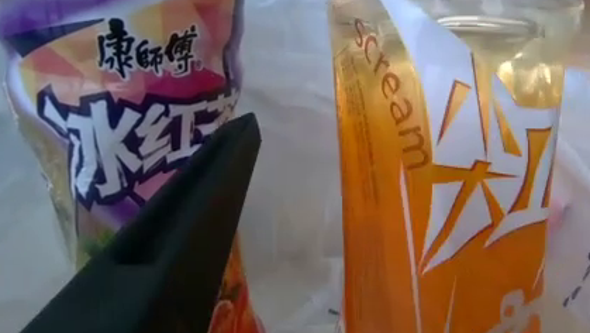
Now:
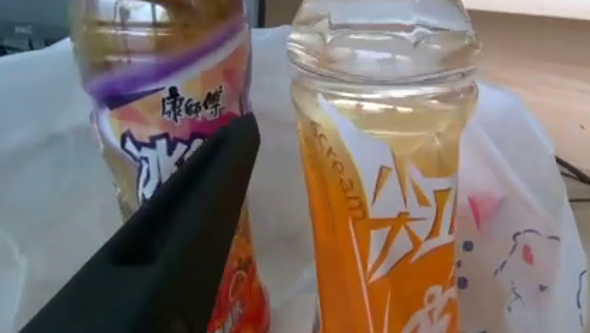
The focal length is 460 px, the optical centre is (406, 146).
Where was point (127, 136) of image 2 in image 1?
[46, 95]
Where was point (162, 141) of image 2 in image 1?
[100, 105]
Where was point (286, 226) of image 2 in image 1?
[290, 241]
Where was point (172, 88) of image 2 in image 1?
[115, 21]
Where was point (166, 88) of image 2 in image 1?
[106, 20]
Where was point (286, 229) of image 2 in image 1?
[290, 245]
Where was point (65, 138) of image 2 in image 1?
[4, 123]
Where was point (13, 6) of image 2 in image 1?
out of view
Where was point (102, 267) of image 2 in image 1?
on the gripper
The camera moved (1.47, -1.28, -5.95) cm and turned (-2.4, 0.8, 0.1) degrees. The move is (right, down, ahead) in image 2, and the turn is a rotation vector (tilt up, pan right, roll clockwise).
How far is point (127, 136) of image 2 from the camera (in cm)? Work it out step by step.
Match in image 1: (46, 95)
Lens distortion: small
Corrected for the turn = (46, 95) rotated by (2.4, -0.8, -0.1) degrees = (33, 75)
Shift in x = 33 − 127 = -94 px
Pixels from centre = 33 − 406 = -373 px
Depth = (focal length × move right − pixels from centre × move ahead) ÷ shift = (460 × 1.47 − (-373) × (-5.95)) ÷ (-94) = (676.2 − 2219.35) ÷ (-94) = -1543.15 ÷ (-94) = 16.4 cm
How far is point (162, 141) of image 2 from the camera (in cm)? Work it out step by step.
Match in image 1: (100, 105)
Lens distortion: small
Corrected for the turn = (100, 105) rotated by (2.4, -0.8, -0.1) degrees = (89, 86)
Shift in x = 89 − 162 = -73 px
Pixels from centre = 89 − 406 = -317 px
Depth = (focal length × move right − pixels from centre × move ahead) ÷ shift = (460 × 1.47 − (-317) × (-5.95)) ÷ (-73) = (676.2 − 1886.15) ÷ (-73) = -1209.95 ÷ (-73) = 16.6 cm
